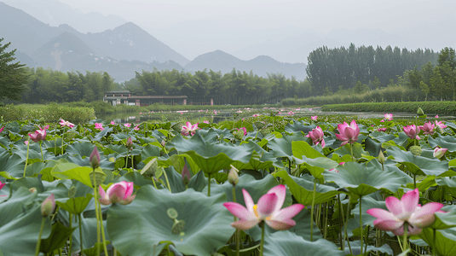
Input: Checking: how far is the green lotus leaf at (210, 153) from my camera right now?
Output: About 1.64 metres
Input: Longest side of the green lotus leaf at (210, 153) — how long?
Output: About 0.45 metres
